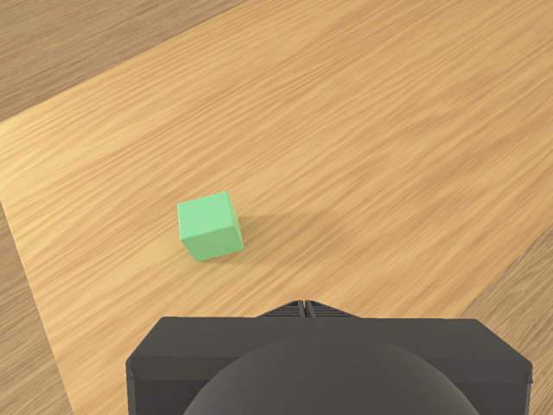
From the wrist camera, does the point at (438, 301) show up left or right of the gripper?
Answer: Hmm, right.
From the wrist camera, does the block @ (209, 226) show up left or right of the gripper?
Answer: Hmm, left.
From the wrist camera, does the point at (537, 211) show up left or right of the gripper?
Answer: Hmm, right.
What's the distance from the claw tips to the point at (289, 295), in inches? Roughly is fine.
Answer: 9 inches from the fingertips.
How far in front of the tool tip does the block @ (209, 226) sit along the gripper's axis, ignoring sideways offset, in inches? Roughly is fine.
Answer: The block @ (209, 226) is 8 inches ahead.
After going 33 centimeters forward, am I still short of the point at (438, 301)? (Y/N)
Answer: N.
